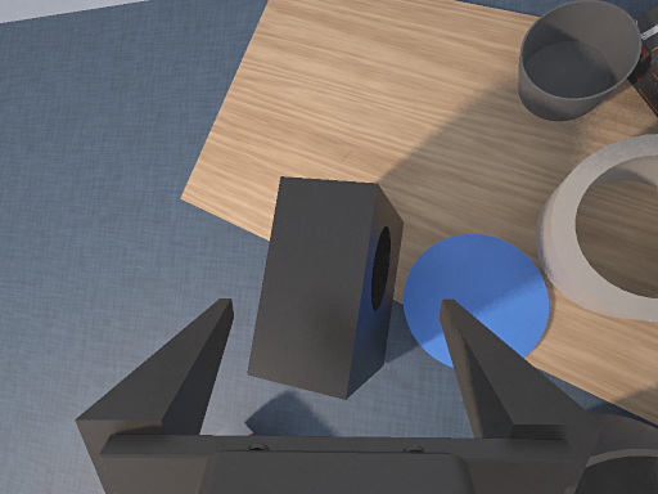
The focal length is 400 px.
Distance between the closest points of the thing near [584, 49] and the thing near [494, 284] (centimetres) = 8.8
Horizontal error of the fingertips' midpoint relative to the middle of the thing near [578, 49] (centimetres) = 19.3
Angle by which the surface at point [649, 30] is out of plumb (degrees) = 90
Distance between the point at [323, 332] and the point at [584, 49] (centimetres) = 25.7
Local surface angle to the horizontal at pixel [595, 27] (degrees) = 84
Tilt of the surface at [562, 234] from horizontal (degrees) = 0
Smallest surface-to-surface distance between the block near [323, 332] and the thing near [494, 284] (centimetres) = 0.7
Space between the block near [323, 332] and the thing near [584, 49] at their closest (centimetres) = 11.1
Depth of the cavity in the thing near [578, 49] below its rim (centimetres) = 3.3
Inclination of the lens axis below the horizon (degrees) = 71
